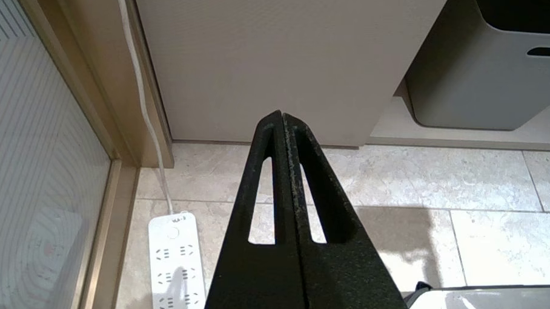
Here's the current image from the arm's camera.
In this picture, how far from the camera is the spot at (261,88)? The spot at (261,88) sits about 66.6 centimeters away.
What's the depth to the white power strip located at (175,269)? Around 69.5 centimeters.
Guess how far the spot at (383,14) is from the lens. Close to 52.8 centimeters.
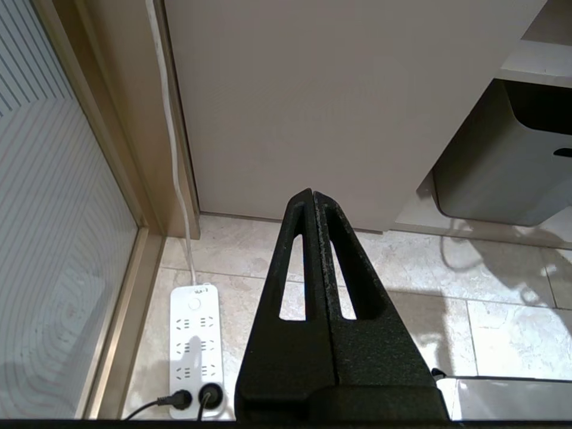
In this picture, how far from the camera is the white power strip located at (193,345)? The white power strip located at (193,345) sits about 68.4 centimeters away.
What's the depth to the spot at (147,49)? Around 42.7 centimeters.
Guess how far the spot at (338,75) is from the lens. Close to 49.5 centimeters.
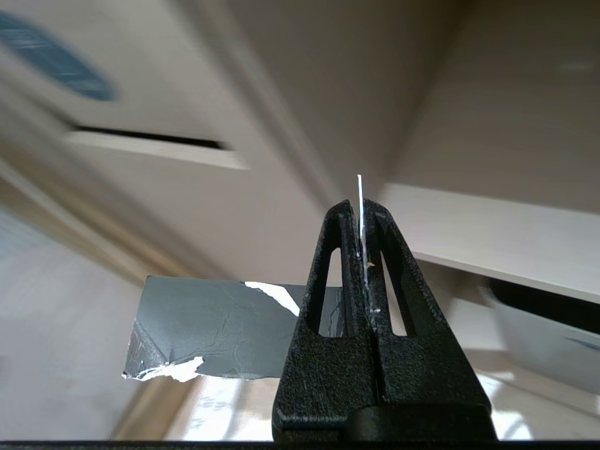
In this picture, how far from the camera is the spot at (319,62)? The spot at (319,62) sits about 27.8 centimeters away.
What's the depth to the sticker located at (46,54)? Around 30.8 centimeters.
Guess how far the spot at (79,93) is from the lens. Close to 35.6 centimeters.
